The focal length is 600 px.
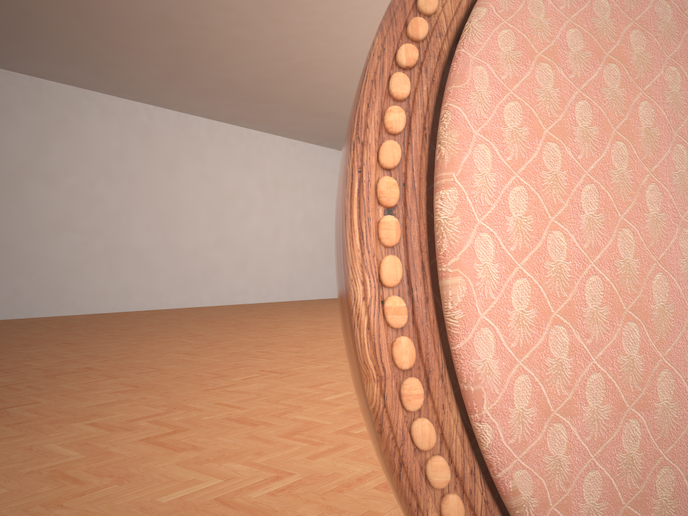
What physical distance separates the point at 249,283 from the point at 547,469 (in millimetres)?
13576

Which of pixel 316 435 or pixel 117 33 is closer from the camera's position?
pixel 316 435

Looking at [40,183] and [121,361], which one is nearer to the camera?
[121,361]

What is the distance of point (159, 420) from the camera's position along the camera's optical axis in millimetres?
2930

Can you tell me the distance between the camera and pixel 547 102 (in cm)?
22

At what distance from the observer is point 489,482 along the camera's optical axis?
0.24 m

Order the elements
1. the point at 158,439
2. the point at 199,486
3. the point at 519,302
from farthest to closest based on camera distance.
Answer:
the point at 158,439, the point at 199,486, the point at 519,302

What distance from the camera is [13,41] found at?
8.40 meters

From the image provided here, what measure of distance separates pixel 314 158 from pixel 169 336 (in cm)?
938

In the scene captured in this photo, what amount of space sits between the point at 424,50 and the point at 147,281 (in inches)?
470

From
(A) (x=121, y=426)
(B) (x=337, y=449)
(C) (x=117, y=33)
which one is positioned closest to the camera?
(B) (x=337, y=449)

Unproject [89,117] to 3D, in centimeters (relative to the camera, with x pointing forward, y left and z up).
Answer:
(1064, 455, 263)

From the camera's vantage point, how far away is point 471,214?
206 mm

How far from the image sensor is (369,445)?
8.10 feet

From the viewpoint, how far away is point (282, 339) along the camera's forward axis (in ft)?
20.8

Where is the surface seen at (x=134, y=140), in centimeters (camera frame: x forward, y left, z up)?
(1135, 399, 237)

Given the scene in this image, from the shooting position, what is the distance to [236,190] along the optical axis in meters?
13.3

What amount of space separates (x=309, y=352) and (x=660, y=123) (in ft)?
17.0

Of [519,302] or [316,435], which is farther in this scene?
[316,435]

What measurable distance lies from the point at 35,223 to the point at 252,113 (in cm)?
472

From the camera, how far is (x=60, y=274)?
10.2 metres

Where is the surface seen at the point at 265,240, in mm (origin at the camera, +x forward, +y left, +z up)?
(13983, 1853, 588)

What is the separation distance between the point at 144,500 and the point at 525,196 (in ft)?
6.51
